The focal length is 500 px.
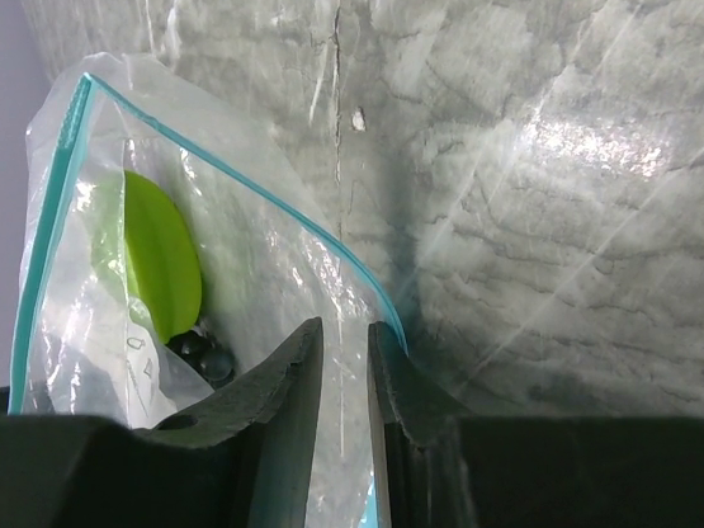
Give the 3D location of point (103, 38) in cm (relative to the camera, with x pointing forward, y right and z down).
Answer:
(29.1, -14.5, -13.1)

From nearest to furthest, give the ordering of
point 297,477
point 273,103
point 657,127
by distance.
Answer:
point 657,127
point 297,477
point 273,103

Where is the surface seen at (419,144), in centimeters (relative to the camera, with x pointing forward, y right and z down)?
(11.2, 1.5, -2.7)

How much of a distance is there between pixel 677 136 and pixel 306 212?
0.114 metres

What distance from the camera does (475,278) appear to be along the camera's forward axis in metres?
0.112

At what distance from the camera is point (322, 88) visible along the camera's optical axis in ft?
0.439

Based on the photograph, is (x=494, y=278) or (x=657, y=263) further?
(x=494, y=278)

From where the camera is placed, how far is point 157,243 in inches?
10.32

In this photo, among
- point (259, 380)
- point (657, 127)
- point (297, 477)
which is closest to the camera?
point (657, 127)

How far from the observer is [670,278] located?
0.077 meters

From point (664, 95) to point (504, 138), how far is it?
0.029 metres

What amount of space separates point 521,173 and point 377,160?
0.141 ft

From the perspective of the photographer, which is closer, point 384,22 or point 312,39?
point 384,22

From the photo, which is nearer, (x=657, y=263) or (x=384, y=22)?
(x=657, y=263)

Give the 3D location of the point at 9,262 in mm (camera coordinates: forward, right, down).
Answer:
(590, -404, -2)

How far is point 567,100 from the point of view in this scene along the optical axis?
0.081 m

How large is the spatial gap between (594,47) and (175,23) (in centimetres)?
17.5

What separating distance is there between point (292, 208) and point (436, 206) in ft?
0.232

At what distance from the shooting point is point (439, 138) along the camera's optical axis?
0.106m

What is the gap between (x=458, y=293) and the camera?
11.8 centimetres

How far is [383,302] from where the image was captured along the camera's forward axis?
0.476ft

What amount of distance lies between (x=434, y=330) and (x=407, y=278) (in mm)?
15

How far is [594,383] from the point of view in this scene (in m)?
0.095
